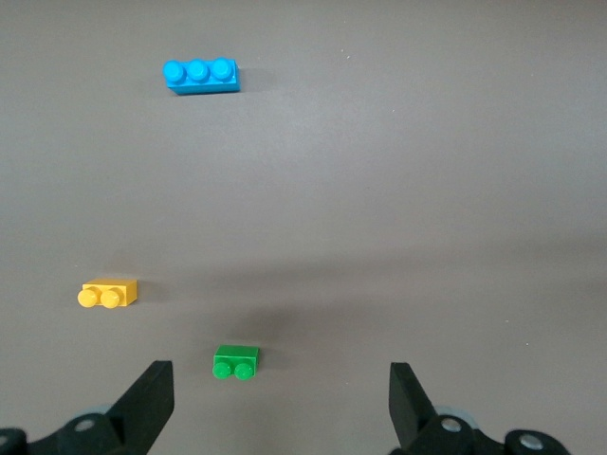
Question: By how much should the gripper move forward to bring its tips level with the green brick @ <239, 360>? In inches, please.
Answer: Something like 14.4 in.

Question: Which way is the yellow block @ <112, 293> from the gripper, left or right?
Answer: Left for the yellow block @ <112, 293>.

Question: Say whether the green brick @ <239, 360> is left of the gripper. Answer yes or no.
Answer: yes

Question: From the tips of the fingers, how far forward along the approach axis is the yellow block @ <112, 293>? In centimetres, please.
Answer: Roughly 34.7 cm.

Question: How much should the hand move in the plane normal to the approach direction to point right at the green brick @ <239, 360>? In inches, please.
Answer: The sideways and vertical offset from the gripper's axis to the green brick @ <239, 360> is 3.5 in to the left and 6.4 in down.

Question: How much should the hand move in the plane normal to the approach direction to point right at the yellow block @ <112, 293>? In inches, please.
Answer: You'd move 10.4 in to the left and 2.2 in down.

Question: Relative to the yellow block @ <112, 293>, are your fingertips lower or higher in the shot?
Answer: The fingertips are lower in the shot.

